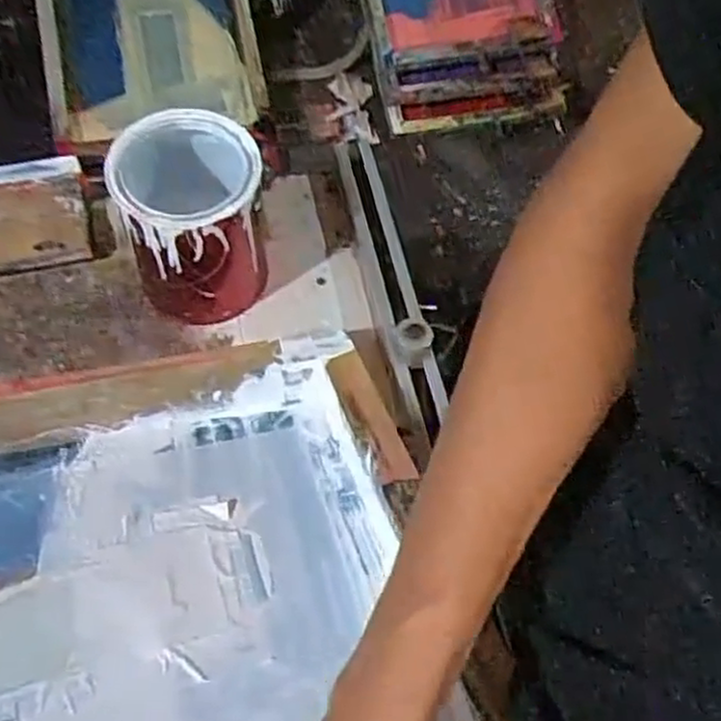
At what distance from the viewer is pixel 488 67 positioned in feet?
6.066

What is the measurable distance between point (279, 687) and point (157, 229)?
12.16 inches

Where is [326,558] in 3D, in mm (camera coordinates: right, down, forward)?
(-23, 130, 492)

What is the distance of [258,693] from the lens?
1.392 ft

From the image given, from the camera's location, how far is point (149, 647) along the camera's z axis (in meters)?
0.438

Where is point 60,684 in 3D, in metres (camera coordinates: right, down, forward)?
(-0.169, 0.182, 0.419)

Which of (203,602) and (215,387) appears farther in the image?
(215,387)

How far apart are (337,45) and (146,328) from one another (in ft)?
5.773

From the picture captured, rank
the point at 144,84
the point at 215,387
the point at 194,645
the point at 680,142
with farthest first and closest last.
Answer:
the point at 144,84
the point at 215,387
the point at 194,645
the point at 680,142

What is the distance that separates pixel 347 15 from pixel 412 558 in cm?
207.9

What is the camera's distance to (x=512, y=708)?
0.380 meters

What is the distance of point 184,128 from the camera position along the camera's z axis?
22.51 inches

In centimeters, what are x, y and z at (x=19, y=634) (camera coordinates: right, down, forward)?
(-20.0, 16.1, 43.7)

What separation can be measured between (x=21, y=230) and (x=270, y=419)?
277 mm

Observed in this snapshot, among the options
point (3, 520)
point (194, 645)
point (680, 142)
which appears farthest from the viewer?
point (3, 520)

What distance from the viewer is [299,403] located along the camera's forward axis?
58.4cm

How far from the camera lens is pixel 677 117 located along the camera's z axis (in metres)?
0.253

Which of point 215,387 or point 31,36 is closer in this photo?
point 215,387

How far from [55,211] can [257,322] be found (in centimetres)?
20.4

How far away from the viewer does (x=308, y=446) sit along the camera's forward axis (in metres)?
0.563

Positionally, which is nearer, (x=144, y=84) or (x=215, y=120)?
(x=215, y=120)

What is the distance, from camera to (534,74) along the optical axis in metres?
1.909

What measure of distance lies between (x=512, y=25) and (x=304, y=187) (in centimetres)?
132.9
